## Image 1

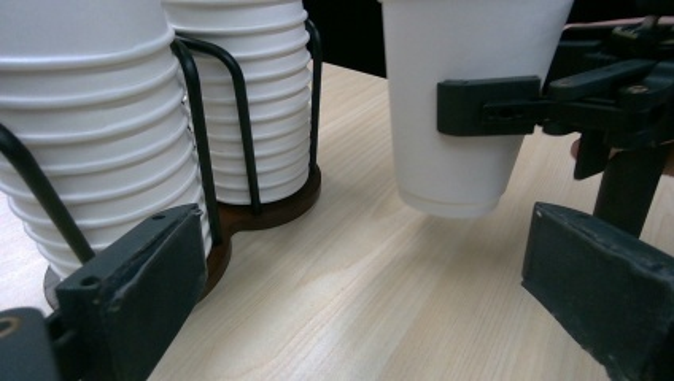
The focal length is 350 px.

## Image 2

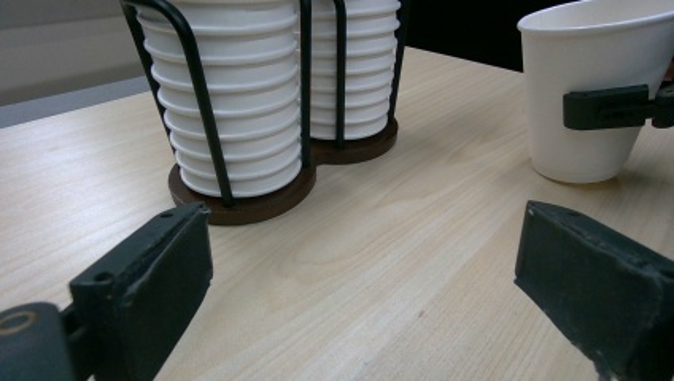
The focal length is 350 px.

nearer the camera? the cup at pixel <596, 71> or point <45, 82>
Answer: the cup at pixel <596, 71>
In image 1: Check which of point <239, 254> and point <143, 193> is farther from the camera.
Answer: point <239, 254>
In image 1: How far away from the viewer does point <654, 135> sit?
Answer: 13 cm
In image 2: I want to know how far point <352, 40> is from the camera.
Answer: 23 cm
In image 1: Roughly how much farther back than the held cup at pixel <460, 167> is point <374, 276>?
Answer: 5 cm
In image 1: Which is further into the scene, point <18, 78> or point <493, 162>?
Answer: point <493, 162>
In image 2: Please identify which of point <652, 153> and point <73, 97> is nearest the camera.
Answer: point <652, 153>
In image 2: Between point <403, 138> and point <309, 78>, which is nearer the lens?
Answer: point <309, 78>
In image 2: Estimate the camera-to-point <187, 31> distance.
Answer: 16 cm
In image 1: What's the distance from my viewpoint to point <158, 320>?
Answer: 7 cm
